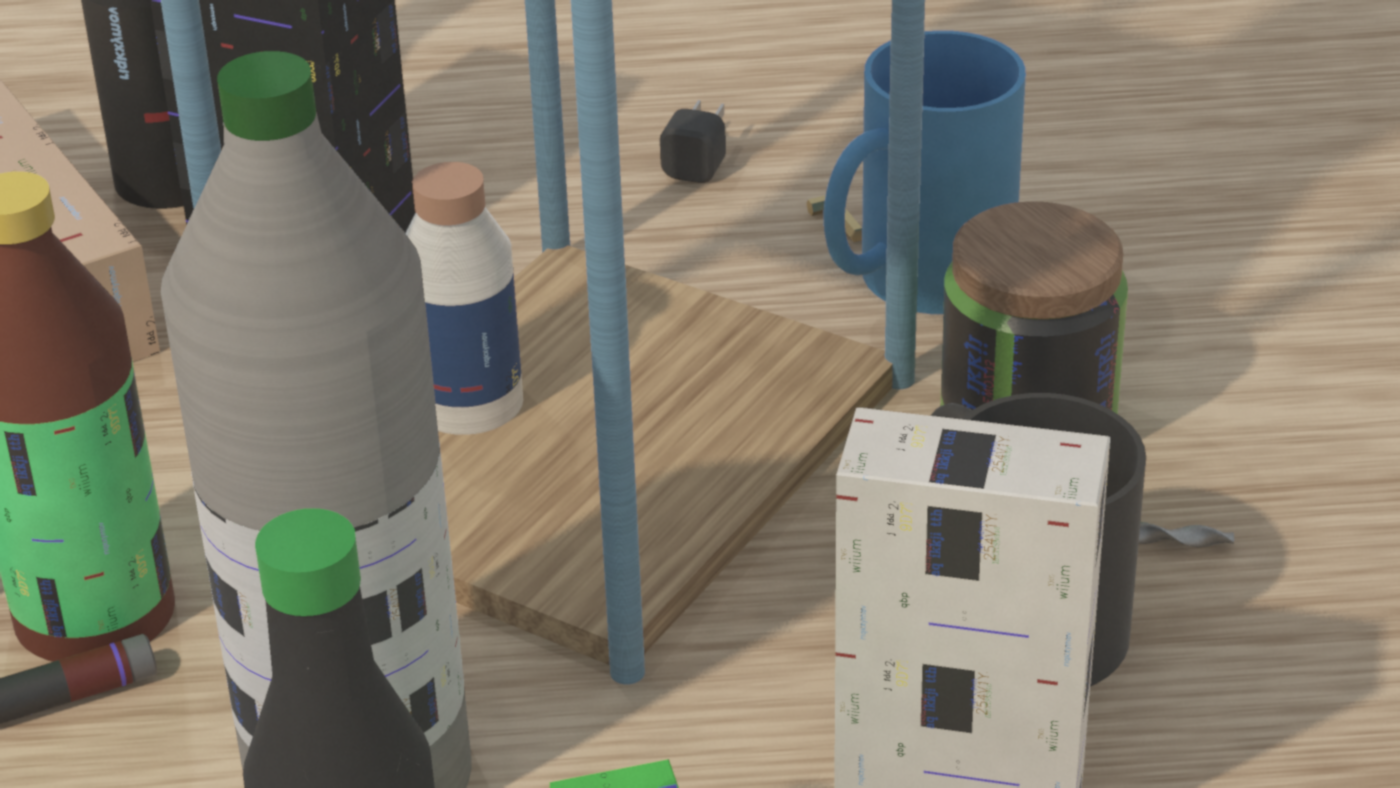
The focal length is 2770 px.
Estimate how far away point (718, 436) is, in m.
1.221
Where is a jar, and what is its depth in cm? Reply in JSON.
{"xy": [1033, 306], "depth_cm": 116.0}
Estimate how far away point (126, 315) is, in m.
1.284
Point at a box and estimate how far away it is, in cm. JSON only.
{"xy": [965, 602], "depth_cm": 97.2}
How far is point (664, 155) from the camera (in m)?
1.408
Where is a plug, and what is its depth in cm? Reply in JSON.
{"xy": [693, 144], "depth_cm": 139.8}
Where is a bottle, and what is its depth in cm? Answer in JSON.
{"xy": [467, 300], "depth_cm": 118.4}
